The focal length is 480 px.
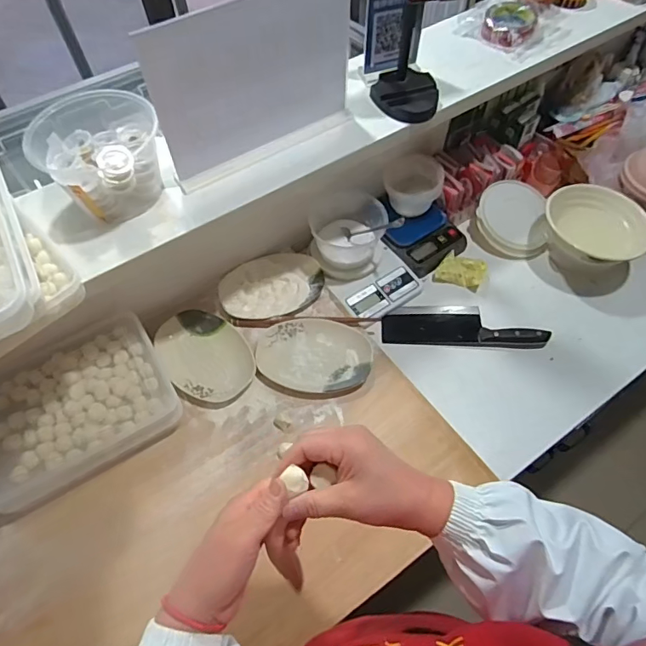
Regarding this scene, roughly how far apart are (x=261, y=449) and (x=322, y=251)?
0.385 meters

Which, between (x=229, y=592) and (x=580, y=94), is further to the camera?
(x=580, y=94)

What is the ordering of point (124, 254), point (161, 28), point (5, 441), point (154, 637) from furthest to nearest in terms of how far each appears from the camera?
point (5, 441) → point (124, 254) → point (161, 28) → point (154, 637)

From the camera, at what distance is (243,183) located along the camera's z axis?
2.322 feet

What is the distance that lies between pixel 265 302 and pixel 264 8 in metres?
0.462

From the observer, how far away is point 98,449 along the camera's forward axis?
0.710m

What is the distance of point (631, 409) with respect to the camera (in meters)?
1.715

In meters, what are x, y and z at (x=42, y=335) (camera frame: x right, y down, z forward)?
(-0.467, 0.021, 0.789)

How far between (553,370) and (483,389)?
0.439ft

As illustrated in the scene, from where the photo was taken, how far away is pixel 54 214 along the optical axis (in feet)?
2.207

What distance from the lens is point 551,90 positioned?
107.8 centimetres

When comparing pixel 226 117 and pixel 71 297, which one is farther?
pixel 226 117

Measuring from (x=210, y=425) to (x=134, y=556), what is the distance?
212 millimetres

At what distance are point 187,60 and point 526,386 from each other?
2.395 ft

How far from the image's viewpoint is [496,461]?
0.788 metres

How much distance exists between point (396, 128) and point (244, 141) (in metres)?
0.245

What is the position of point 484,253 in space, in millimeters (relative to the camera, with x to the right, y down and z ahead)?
(330, -143, 982)

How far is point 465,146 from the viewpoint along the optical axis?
1.049 m

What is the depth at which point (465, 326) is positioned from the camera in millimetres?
891

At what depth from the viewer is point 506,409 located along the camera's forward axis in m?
0.831

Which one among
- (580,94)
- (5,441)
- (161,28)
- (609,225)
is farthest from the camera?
(580,94)

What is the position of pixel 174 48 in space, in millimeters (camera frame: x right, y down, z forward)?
(-176, -327, 566)
